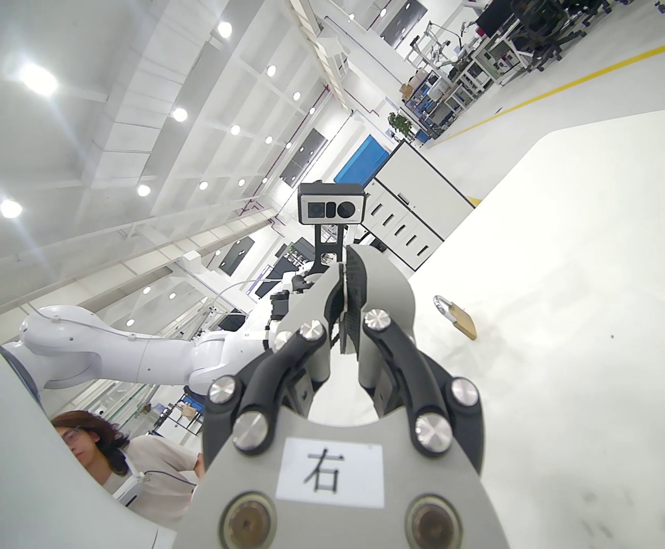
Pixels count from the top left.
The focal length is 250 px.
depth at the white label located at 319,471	57 mm
